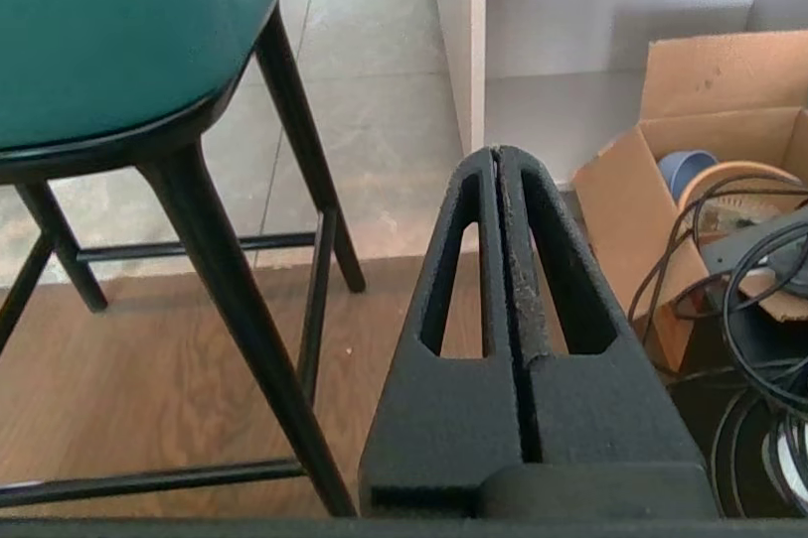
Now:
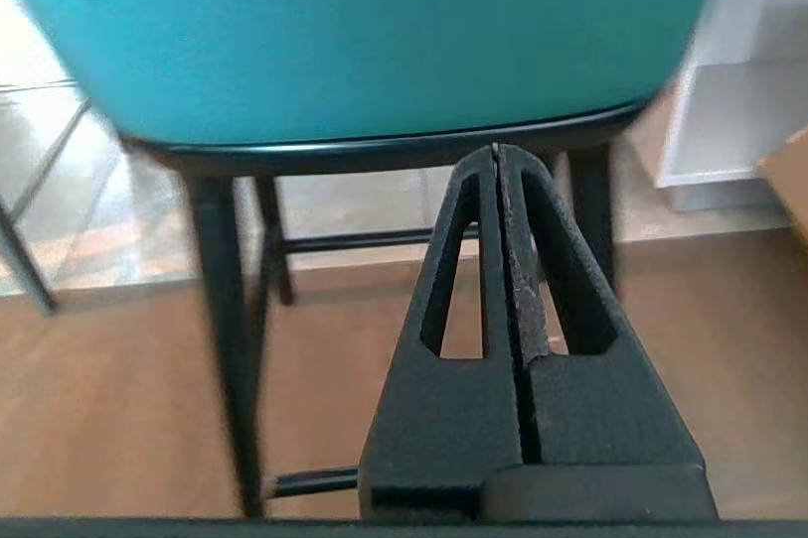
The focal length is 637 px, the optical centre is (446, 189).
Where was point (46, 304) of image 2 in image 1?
out of view
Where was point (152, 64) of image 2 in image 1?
out of view
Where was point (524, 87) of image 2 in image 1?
out of view
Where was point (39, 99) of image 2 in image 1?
out of view
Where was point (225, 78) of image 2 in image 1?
out of view
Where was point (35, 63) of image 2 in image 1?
out of view
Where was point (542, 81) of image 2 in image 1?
out of view
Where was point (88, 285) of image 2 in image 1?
out of view
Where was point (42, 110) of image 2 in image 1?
out of view
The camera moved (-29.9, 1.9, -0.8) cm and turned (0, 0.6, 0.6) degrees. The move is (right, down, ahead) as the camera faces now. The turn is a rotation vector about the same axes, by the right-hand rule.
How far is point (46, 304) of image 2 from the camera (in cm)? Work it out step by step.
Match in image 1: out of view, so can't triangulate
Depth ≈ 94.4 cm
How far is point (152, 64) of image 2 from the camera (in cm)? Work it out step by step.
Match in image 1: out of view, so can't triangulate
Depth ≈ 29.2 cm
